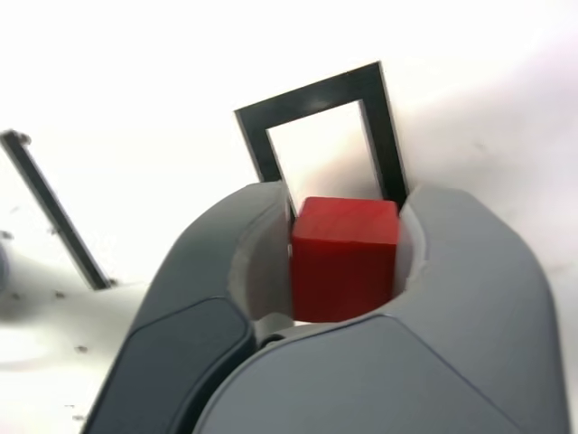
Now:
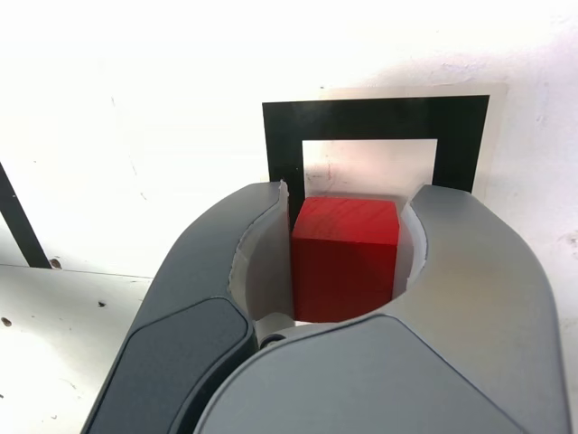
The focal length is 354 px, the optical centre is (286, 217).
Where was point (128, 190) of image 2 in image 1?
[156, 203]
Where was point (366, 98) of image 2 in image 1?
[300, 86]
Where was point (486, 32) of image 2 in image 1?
[361, 21]
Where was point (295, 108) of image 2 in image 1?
[256, 108]
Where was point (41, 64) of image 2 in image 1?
[82, 128]
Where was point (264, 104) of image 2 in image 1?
[236, 111]
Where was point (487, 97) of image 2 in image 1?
[379, 62]
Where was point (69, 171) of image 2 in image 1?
[112, 201]
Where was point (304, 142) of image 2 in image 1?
[269, 129]
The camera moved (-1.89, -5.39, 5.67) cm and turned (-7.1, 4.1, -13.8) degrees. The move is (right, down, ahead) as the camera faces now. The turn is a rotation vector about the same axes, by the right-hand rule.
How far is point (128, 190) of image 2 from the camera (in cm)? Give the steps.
Same point in image 1: (156, 203)
Lens distortion: small
With the camera's turn undone = (156, 203) rotated by (7.1, -4.1, 13.8) degrees = (137, 123)
Shift in y = 123 - 190 = -67 px
Pixels from centre = 123 - 217 = -94 px
Depth = (focal length * move down - pixels from centre * move ahead) / shift = (354 * (-5.39) - (-94) * 5.67) / (-67) = (-1908.06 - (-532.98)) / (-67) = -1375.08 / (-67) = 20.5 cm
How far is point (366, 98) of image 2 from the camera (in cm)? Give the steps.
Same point in image 1: (300, 86)
Lens distortion: small
With the camera's turn undone = (300, 86) rotated by (7.1, -4.1, 13.8) degrees = (313, 39)
Shift in y = 39 - 98 = -59 px
Pixels from centre = 39 - 217 = -178 px
Depth = (focal length * move down - pixels from centre * move ahead) / shift = (354 * (-5.39) - (-178) * 5.67) / (-59) = (-1908.06 - (-1009.26)) / (-59) = -898.8 / (-59) = 15.2 cm
